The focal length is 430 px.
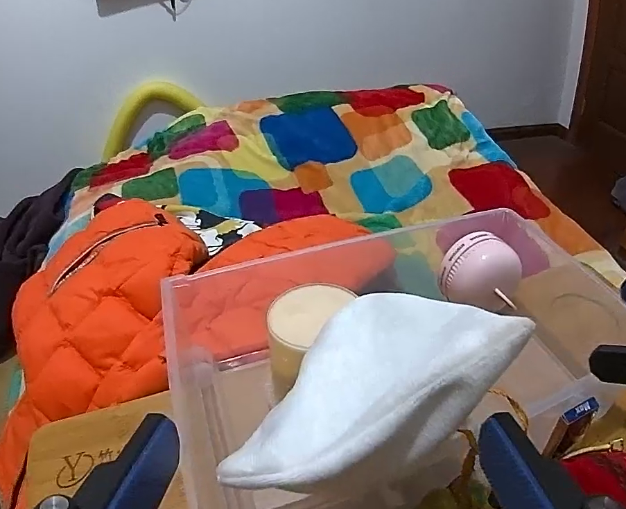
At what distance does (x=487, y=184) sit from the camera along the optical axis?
66.8cm

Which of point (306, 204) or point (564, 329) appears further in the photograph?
point (306, 204)

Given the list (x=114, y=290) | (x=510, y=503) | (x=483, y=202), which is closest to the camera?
(x=510, y=503)

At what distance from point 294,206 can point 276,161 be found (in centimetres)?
11.2

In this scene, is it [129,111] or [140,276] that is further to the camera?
[129,111]

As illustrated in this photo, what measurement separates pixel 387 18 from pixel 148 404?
5.742 ft

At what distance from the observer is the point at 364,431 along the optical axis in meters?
0.113

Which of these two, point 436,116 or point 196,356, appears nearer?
point 196,356

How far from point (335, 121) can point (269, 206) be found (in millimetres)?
222

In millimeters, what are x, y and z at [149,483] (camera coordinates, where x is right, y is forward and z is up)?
(-39, 84, -52)

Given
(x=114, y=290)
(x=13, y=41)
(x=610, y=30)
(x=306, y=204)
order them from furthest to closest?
(x=610, y=30), (x=13, y=41), (x=306, y=204), (x=114, y=290)

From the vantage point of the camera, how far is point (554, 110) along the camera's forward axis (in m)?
2.155

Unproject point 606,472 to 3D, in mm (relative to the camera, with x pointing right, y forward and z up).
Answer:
(148, 155, -105)

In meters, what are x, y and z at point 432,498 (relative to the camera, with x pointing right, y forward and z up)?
(0.055, 0.167, -0.111)

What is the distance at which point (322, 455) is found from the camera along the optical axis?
4.52 inches

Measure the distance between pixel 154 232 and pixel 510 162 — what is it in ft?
2.092

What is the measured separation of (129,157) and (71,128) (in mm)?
770

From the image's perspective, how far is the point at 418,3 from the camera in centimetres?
155.6

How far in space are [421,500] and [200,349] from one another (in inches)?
6.65

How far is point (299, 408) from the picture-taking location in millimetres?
132

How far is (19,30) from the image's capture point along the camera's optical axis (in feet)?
3.565

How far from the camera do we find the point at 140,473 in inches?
3.17

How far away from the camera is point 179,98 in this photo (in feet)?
4.819
